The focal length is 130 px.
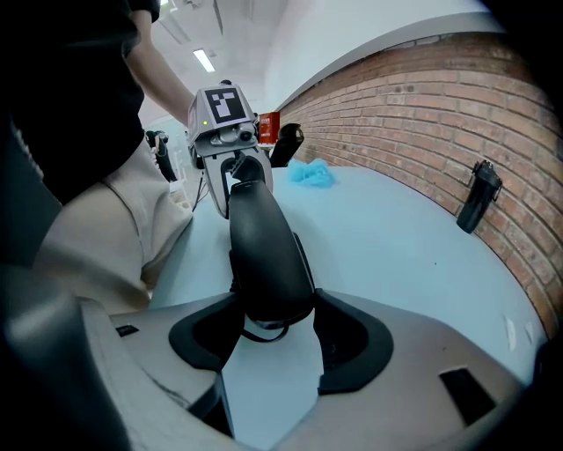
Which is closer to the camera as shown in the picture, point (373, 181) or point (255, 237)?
point (255, 237)

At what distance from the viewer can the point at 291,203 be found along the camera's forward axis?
303mm

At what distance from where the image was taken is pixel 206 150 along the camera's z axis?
16.3 cm

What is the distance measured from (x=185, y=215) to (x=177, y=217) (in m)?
0.026

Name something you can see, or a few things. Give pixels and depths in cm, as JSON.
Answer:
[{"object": "handset", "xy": [264, 255], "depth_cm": 10.9}]

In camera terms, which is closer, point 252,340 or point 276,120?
point 252,340

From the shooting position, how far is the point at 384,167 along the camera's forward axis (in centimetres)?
53.8

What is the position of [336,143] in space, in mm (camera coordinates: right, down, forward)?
(422, -626, 878)

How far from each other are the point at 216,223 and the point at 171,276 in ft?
0.406

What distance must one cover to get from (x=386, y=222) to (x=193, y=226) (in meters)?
0.400

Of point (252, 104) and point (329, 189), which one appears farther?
point (252, 104)

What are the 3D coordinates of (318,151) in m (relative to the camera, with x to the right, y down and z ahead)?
(0.358, -0.720, 1.170)

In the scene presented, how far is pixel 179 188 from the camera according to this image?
4.742ft

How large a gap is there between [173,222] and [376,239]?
352mm

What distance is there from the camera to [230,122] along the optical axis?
0.151m

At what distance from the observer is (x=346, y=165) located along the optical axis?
82.9 centimetres

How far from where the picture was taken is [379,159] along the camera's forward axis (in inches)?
21.96

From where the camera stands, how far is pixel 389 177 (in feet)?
1.706
